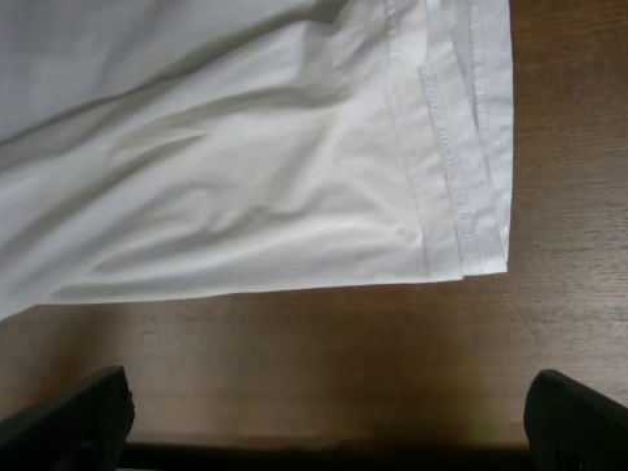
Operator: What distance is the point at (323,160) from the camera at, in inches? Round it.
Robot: 10
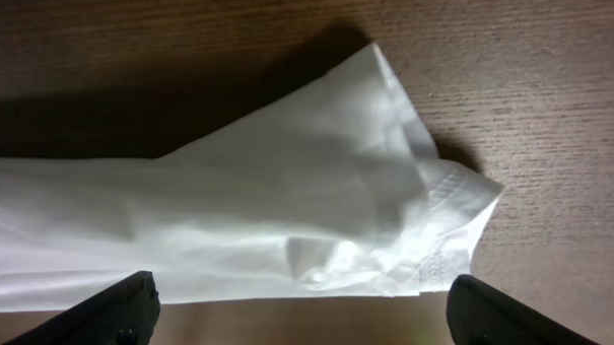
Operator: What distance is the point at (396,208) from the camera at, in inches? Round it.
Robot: 5
